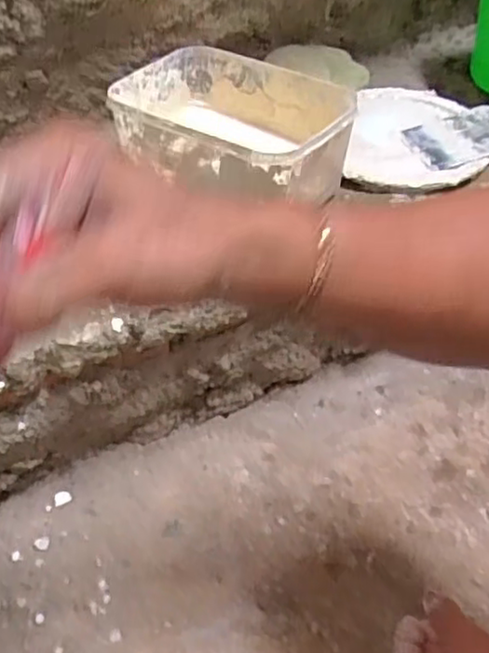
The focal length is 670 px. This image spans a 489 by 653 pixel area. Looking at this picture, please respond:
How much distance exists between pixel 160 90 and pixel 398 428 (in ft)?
1.277

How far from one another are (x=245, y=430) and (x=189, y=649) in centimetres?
20.2

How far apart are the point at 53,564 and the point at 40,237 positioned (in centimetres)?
43.0

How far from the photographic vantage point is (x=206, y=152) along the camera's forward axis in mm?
505

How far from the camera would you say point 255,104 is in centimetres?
59.6

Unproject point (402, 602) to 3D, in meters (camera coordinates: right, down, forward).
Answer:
(0.129, 0.225, 0.562)

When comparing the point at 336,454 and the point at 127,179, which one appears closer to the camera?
the point at 127,179

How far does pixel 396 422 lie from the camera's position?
663 mm

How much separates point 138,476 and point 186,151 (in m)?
0.302

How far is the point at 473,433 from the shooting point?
0.659 m

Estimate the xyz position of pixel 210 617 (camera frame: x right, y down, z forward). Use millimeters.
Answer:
(-29, 236, 552)

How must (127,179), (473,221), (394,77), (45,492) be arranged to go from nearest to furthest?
1. (127,179)
2. (473,221)
3. (45,492)
4. (394,77)

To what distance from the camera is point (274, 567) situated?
0.578 metres

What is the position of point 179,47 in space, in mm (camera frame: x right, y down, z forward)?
(-61, -261, 612)

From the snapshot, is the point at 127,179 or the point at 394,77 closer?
the point at 127,179

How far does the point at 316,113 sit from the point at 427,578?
408 mm

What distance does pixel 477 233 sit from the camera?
1.074 feet

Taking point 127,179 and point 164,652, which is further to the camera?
point 164,652

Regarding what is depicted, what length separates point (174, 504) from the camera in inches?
24.11

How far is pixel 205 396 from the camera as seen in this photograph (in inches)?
25.03

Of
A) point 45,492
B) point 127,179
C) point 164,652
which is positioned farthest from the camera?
point 45,492

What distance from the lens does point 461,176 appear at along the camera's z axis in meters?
0.594

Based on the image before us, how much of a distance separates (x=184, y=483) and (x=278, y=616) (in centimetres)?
14.1
